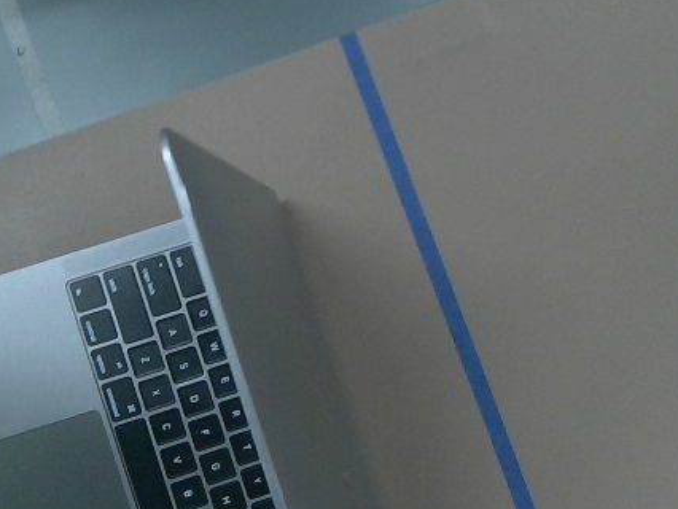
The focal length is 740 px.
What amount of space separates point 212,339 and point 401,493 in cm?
13.8

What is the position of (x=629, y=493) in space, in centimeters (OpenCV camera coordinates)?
(16.4, 13.6, 42.0)

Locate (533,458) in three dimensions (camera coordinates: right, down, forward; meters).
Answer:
(0.110, 0.116, 0.418)

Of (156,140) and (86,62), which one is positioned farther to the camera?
(86,62)

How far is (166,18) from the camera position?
4.206 ft

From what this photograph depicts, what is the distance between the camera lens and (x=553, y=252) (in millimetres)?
423

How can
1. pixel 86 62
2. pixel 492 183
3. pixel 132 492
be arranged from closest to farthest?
pixel 132 492 → pixel 492 183 → pixel 86 62

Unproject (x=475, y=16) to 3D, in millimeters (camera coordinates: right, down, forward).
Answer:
(77, -135, 425)

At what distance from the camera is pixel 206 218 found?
214 mm

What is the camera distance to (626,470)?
421 millimetres

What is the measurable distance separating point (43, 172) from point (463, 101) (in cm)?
24.0

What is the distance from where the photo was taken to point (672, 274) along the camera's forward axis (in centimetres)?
42.6

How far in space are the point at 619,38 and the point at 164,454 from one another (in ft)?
1.130

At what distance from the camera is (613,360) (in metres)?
0.423

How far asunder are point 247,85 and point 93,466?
0.227 meters

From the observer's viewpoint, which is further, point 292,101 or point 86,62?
point 86,62

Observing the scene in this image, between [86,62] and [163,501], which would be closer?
[163,501]

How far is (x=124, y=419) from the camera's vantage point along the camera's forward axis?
15.56 inches

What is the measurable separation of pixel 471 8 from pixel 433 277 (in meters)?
0.154

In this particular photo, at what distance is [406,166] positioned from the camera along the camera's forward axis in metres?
0.421

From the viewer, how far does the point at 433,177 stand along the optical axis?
16.59 inches

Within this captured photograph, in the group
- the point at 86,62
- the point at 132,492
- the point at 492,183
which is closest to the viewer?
the point at 132,492

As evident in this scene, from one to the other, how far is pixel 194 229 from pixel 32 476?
26.5 centimetres
